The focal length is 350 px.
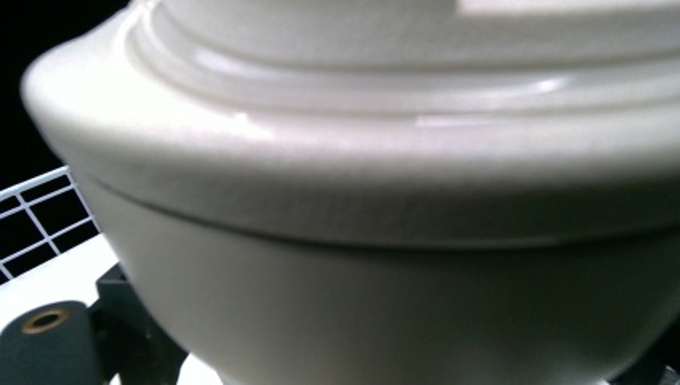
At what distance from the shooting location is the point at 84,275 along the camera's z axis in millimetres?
205

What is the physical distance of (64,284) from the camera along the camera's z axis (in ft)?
0.654

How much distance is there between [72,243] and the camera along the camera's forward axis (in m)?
0.226

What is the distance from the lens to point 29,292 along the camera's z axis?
19.5 centimetres

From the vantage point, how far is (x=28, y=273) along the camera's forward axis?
0.683 feet

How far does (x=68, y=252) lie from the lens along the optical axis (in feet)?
0.729

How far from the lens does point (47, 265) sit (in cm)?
21.4
